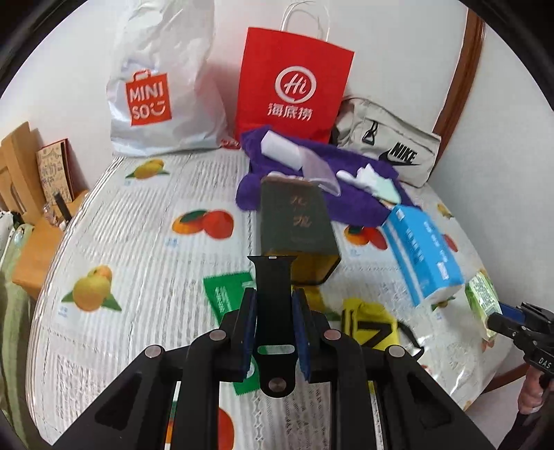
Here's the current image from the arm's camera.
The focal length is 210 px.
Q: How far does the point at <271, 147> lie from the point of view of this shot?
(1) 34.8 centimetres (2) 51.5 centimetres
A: 1
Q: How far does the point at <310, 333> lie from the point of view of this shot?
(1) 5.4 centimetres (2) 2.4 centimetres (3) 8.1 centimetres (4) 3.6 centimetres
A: 3
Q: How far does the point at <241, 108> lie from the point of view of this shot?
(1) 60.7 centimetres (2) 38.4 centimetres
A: 2
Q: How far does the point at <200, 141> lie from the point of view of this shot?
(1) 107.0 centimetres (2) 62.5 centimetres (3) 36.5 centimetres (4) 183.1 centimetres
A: 3
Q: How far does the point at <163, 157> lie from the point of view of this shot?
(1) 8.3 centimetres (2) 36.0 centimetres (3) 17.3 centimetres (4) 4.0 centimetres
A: 2
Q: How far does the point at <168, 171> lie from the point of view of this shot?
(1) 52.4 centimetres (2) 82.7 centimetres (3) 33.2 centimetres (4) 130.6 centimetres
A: 3
